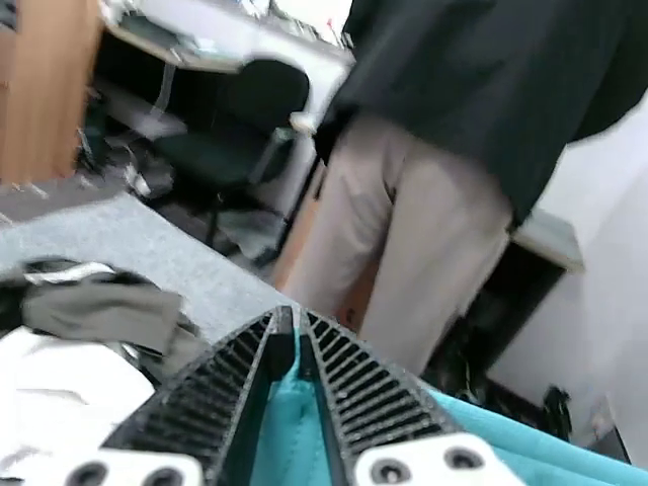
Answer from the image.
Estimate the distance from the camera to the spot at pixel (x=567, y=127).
The depth at the spot at pixel (x=567, y=127) is 629 mm.

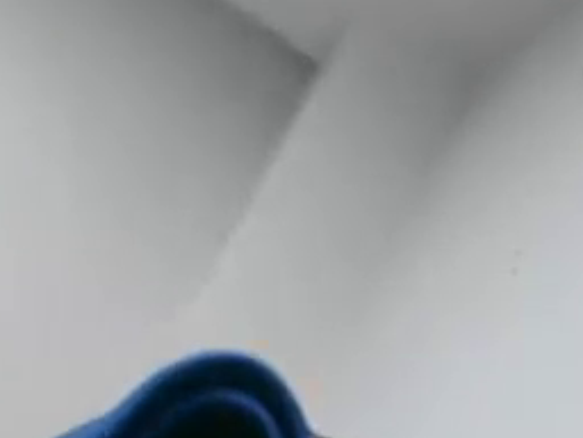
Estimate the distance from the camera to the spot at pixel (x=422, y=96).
The depth at the spot at pixel (x=422, y=96) is 1708 mm.

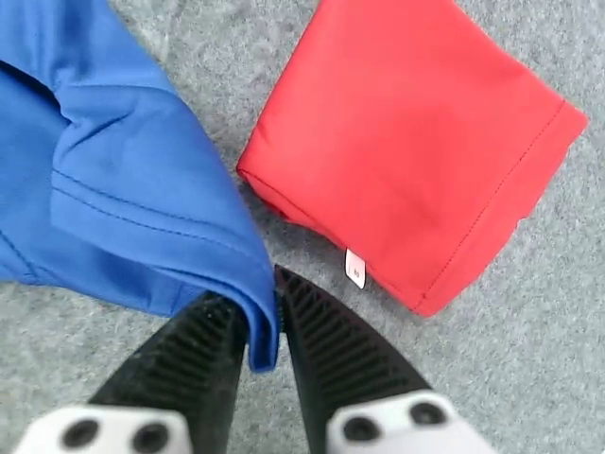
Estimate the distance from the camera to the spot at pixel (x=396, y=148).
The depth at the spot at pixel (x=396, y=148) is 214 mm.

